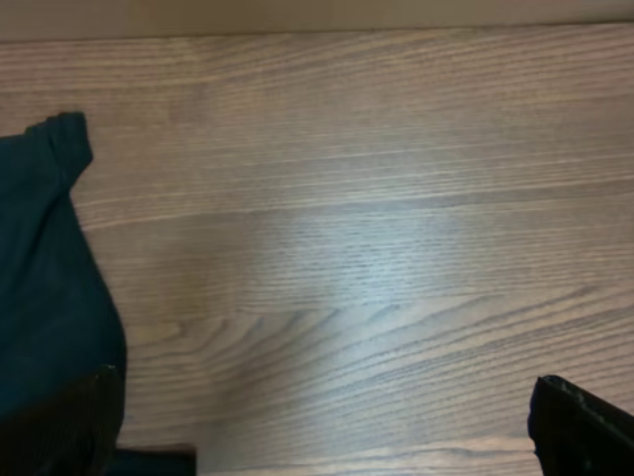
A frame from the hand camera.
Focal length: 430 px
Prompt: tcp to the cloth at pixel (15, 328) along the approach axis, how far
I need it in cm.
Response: Approx. 19.9 cm

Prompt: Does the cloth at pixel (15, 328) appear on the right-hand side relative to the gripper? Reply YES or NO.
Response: NO

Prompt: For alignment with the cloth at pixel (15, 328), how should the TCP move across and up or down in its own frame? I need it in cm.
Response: Left 24.8 cm; down 14.0 cm

